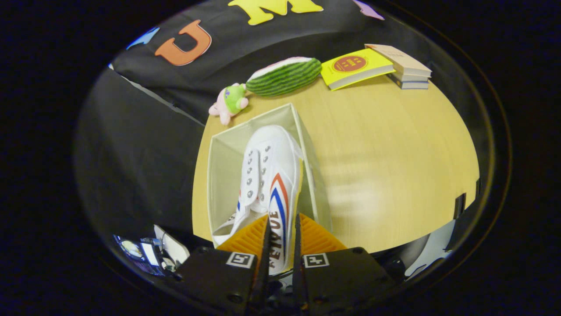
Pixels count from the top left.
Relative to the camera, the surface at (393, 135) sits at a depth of 11.3 inches.
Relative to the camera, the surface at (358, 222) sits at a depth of 10.3 inches.
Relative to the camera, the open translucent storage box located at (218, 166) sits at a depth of 10.7 inches.
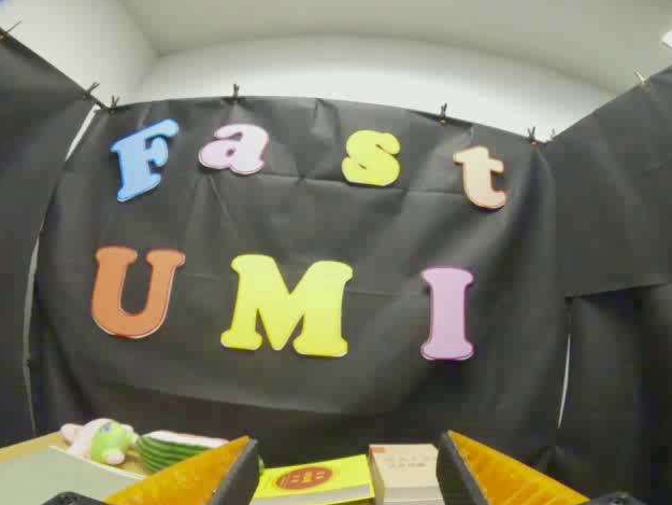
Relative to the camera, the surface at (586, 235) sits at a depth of 35.3 inches.
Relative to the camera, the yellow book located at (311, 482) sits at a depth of 21.4 inches.
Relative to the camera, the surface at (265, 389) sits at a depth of 33.4 inches.
